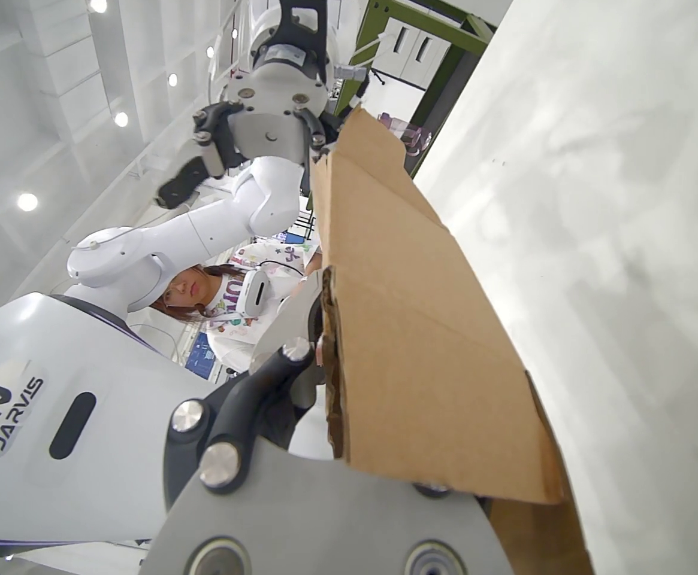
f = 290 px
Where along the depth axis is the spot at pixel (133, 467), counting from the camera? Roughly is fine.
33 cm, roughly.

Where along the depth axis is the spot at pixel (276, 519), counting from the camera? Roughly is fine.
5 cm, roughly.

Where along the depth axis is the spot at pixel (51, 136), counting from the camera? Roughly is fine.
331 cm, roughly.

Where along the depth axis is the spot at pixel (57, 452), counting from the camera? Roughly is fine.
27 cm, roughly.

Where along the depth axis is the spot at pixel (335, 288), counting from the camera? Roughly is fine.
7 cm, roughly.

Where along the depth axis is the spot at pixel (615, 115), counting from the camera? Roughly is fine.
19 cm, roughly.

